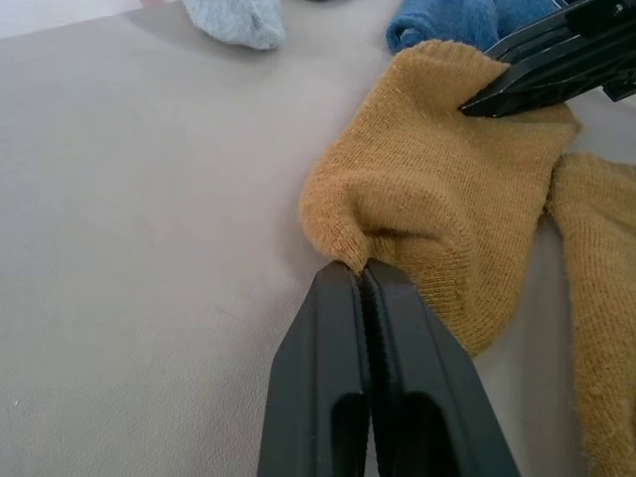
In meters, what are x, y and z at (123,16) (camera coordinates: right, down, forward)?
(-0.092, -0.107, 0.184)

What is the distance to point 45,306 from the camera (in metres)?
0.088

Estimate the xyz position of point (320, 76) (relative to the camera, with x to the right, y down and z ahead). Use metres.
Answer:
(0.001, -0.076, 0.180)

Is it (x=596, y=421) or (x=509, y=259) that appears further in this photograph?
(x=509, y=259)

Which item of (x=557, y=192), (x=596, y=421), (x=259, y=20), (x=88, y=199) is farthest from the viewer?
(x=259, y=20)

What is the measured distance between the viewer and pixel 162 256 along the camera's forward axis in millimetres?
102

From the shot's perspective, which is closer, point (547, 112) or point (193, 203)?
point (193, 203)

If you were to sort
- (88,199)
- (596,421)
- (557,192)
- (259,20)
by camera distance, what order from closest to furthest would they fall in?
(596,421)
(88,199)
(557,192)
(259,20)

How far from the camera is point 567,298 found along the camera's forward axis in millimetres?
129

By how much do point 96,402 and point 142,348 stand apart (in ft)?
0.044

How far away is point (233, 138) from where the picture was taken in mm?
137

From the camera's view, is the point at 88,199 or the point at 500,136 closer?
the point at 88,199

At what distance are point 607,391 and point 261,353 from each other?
80 mm

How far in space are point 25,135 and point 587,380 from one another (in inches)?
6.74

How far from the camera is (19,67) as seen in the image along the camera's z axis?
0.468 ft

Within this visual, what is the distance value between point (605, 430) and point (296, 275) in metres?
0.078

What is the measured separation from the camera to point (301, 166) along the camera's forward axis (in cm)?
12.9

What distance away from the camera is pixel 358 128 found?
0.434 feet

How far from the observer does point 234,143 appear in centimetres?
13.5

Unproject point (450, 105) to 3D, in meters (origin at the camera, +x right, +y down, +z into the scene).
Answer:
(0.055, -0.056, 0.162)

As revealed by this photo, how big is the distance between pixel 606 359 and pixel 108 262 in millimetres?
125

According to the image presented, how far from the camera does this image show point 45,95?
0.135m
